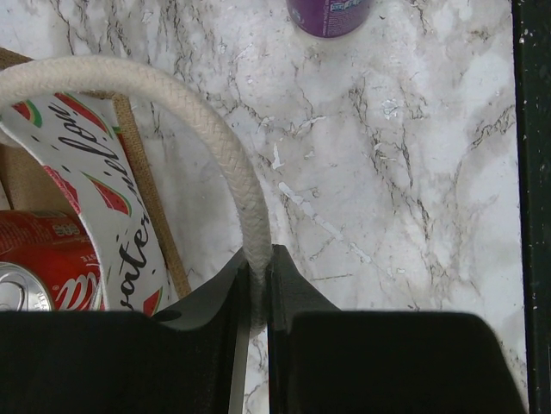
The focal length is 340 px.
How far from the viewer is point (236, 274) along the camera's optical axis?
0.348ft

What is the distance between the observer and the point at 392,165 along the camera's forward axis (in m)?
0.252

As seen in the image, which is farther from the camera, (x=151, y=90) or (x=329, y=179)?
(x=329, y=179)

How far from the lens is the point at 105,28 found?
27.5cm

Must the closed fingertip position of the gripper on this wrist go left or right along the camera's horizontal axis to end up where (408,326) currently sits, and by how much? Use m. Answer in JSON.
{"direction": "right", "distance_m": 0.020}

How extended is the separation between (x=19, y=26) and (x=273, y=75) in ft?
0.734

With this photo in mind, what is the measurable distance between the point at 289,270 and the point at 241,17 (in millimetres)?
230

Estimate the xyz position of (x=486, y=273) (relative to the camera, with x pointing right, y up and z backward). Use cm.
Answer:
(15.3, -4.6, -24.6)

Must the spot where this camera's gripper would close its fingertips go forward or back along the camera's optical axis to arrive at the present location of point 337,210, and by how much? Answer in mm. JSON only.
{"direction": "forward", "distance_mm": 108}

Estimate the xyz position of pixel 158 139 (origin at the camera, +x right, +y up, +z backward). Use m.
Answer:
(-0.097, 0.058, -0.272)

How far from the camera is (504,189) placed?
243 millimetres

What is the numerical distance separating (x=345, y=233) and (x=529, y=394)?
0.581 feet

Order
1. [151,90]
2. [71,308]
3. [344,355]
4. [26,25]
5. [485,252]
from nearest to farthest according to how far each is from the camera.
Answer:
1. [344,355]
2. [151,90]
3. [71,308]
4. [485,252]
5. [26,25]

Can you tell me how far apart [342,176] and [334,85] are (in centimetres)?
6.9

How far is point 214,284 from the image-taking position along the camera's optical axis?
9.8 cm

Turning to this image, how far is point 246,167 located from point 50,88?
6.7 cm

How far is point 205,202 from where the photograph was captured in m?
0.269

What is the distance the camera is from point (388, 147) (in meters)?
0.252

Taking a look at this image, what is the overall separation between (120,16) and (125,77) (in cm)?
22.4

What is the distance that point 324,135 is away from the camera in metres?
0.257

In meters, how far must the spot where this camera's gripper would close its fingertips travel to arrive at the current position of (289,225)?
0.114

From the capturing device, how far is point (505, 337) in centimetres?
24.5

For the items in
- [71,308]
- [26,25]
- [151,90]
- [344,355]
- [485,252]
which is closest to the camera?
[344,355]

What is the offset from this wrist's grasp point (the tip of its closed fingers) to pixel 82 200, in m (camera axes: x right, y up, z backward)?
(-0.088, 0.024, -0.013)

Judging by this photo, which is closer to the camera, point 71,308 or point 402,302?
point 71,308

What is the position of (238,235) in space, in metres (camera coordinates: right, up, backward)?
(-0.031, -0.019, -0.266)

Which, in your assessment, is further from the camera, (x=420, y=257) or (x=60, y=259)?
(x=420, y=257)
